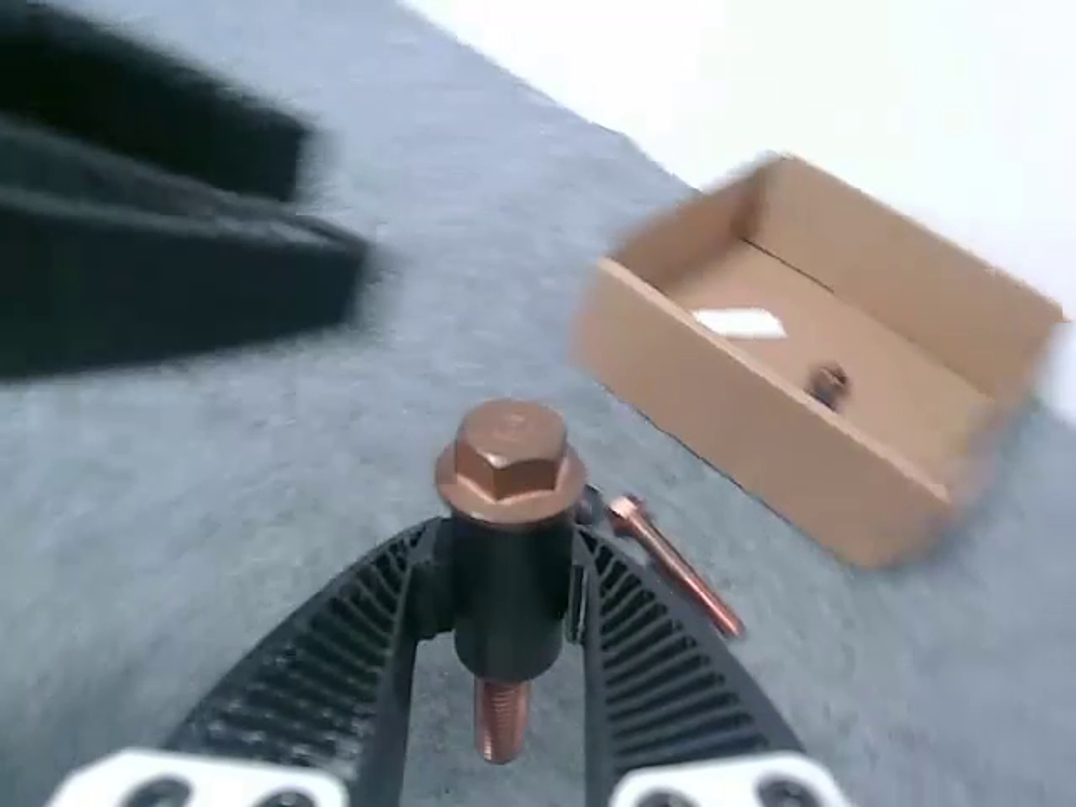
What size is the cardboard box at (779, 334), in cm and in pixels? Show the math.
Physical span ≈ 19.3 cm
Endpoints: (622, 245), (989, 453)
Span in pixels = √((989 - 622)² + (453 - 245)²) = 422 px
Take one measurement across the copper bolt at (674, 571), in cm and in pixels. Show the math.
Physical span ≈ 7.3 cm
Endpoints: (614, 501), (729, 635)
Span in pixels = √((729 - 614)² + (635 - 501)²) = 177 px
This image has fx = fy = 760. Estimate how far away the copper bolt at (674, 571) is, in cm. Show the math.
Depth = focal length · physical span / span in pixels = 760 · 7.3 / 177 = 31.3 cm
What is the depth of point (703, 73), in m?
0.505
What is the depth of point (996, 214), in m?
0.432
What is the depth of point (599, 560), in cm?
12.0
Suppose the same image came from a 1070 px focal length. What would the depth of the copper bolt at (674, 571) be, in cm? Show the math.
Depth = focal length · physical span / span in pixels = 1070 · 7.3 / 177 = 44.1 cm
